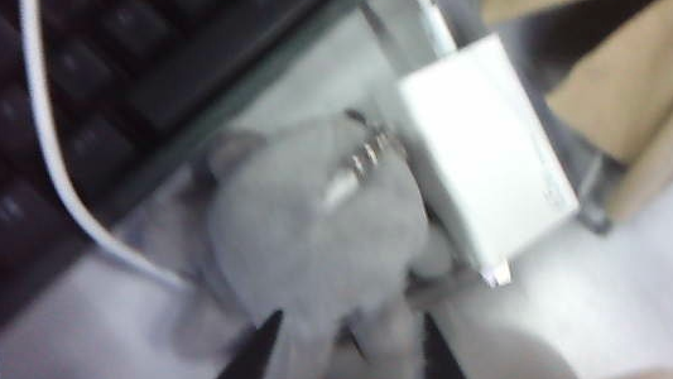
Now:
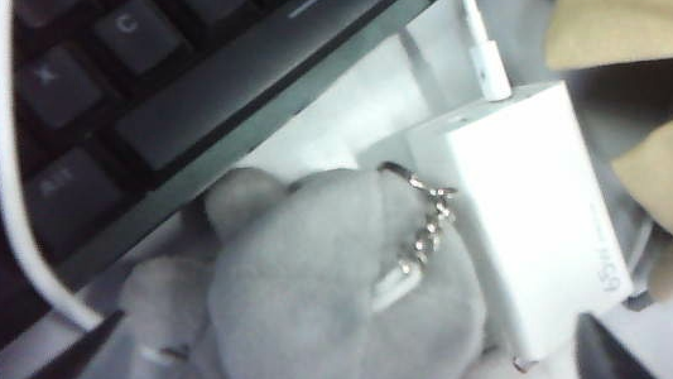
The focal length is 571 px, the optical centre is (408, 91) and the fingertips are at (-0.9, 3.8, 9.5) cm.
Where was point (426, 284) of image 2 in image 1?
[366, 189]
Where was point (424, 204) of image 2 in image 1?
[367, 133]
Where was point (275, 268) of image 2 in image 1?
[250, 188]
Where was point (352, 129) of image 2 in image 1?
[330, 95]
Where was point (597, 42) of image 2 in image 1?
out of view
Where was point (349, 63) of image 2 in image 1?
[315, 36]
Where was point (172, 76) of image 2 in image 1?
[166, 56]
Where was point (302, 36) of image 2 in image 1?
[268, 15]
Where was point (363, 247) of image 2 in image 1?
[315, 164]
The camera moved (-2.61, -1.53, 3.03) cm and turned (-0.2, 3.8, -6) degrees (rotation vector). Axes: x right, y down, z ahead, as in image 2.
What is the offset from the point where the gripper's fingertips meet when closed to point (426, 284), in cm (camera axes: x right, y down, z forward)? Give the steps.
In image 1: (366, 189)
Lens distortion: small
With the camera's turn undone = (366, 189) rotated by (0.2, -3.8, 6) degrees = (318, 181)
Disparity in x = 318 - 426 = -108 px
Pixels from centre = 318 - 408 = -90 px
Depth = (focal length * move right - pixels from centre * move ahead) / disparity = (571 * (-2.61) - (-90) * 3.03) / (-108) = (-1490.31 - (-272.7)) / (-108) = -1217.61 / (-108) = 11.3 cm
Right of the camera = (x - centre x) * depth / focal length = (426 - 408) * 11.3 / 571 = 0.4 cm
Down from the camera = (y - centre y) * depth / focal length = (284 - 91) * 11.3 / 571 = 3.8 cm
Offset = (right, down, depth) - fingertips = (0.4, 3.8, 11.3) - (-0.9, 3.8, 9.5) = (1.3, 0.0, 1.8) cm
Between the fingers? no
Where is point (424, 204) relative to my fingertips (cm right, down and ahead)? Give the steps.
In image 1: (367, 133)
Lens distortion: small
With the camera's turn undone = (367, 133) rotated by (0.2, -3.8, 6) degrees = (325, 125)
Disparity in x = 325 - 424 = -99 px
Pixels from centre = 325 - 408 = -83 px
Depth = (focal length * move right - pixels from centre * move ahead) / disparity = (571 * (-2.61) - (-83) * 3.03) / (-99) = (-1490.31 - (-251.49)) / (-99) = -1238.82 / (-99) = 12.5 cm
Right of the camera = (x - centre x) * depth / focal length = (424 - 408) * 12.5 / 571 = 0.4 cm
Down from the camera = (y - centre y) * depth / focal length = (204 - 91) * 12.5 / 571 = 2.5 cm
Offset = (right, down, depth) - fingertips = (0.4, 2.5, 12.5) - (-0.9, 3.8, 9.5) = (1.3, -1.3, 3.0) cm
Between the fingers? no
